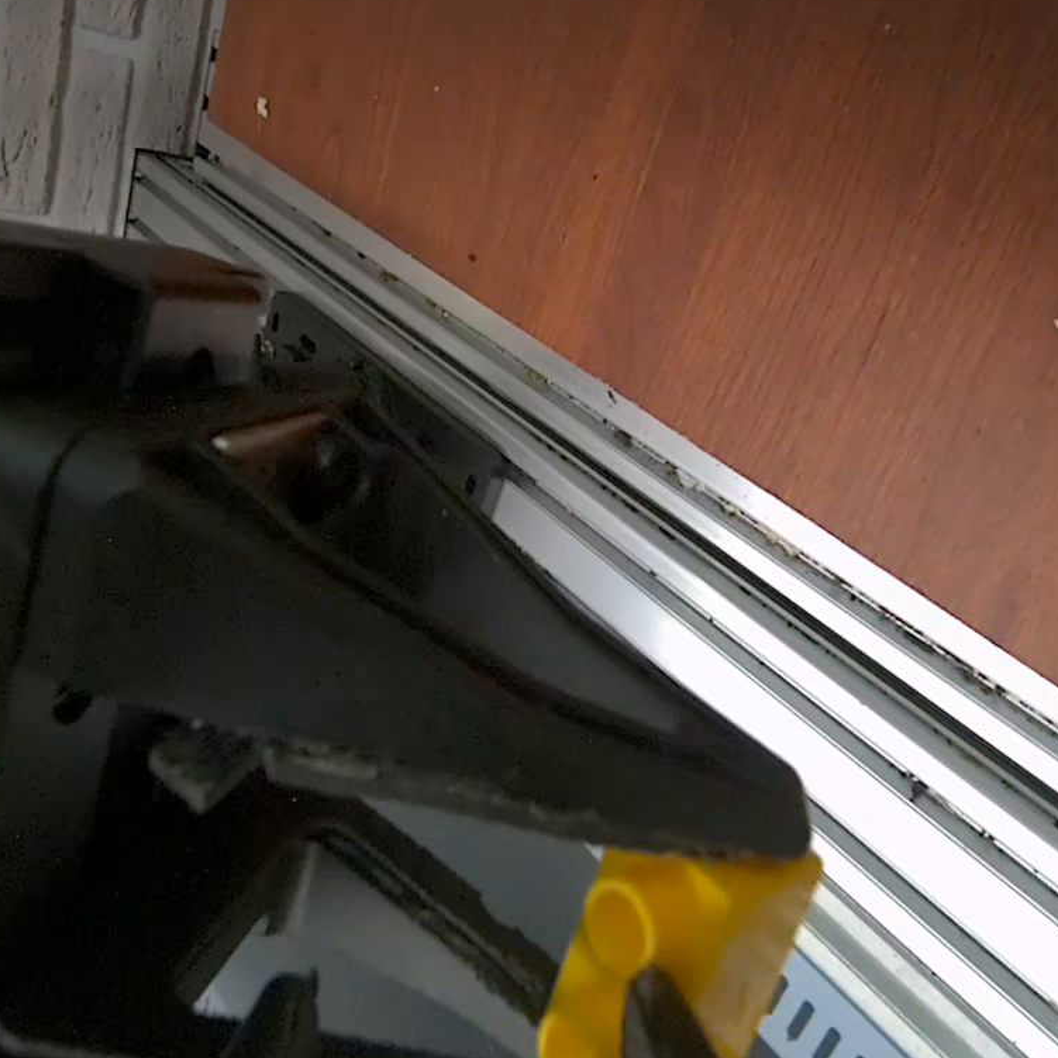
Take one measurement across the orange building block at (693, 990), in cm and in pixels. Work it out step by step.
Actual span ~ 2.3 cm
Opposite edges: (571, 942), (763, 1018)
Span in pixels = sqrt((763 - 571)**2 + (1018 - 942)**2) = 206 px
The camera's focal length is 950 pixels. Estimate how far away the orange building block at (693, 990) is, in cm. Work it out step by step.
Depth = focal length * actual span / span in pixels = 950 * 2.3 / 206 = 10.6 cm
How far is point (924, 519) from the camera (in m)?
0.299
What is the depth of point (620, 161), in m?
0.372
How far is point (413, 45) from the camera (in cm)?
45.3
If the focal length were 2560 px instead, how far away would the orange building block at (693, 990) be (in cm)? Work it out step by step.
Depth = focal length * actual span / span in pixels = 2560 * 2.3 / 206 = 28.6 cm
